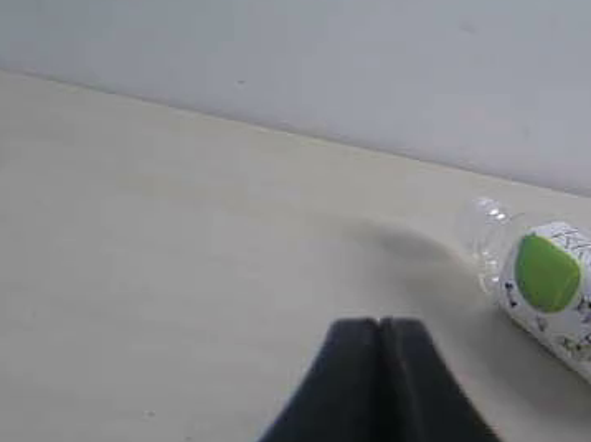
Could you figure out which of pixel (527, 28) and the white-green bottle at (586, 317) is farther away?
Pixel (527, 28).
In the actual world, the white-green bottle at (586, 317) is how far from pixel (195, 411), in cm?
Approximately 22.0 centimeters.
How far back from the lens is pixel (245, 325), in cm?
Approximately 47.6 centimeters.
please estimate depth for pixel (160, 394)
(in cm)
Approximately 41.8 centimeters.
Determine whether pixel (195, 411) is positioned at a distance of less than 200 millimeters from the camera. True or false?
False.
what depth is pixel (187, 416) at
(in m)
Approximately 0.410 meters.
